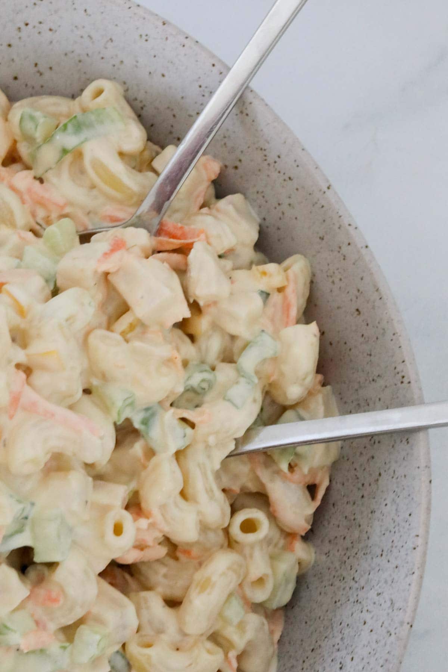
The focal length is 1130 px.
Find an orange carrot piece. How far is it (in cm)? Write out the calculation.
Location: (56, 413)
Endpoints: (20, 396), (101, 434)
Size in pixels = √((101 − 20)² + (434 − 396)²) = 89 px
Physical size ≈ 2.5 cm
Depth = focal length × physical size / size in pixels = 1130 × 2.5 / 89 = 31.7 cm
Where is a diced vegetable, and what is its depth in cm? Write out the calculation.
Location: (75, 136)
Endpoints: (32, 162), (117, 110)
Size in pixels = √((117 − 32)² + (162 − 110)²) = 100 px
Physical size ≈ 3.2 cm
Depth = focal length × physical size / size in pixels = 1130 × 3.2 / 100 = 36.2 cm
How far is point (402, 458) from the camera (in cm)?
34.6
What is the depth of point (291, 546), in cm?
36.4
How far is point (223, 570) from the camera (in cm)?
34.0
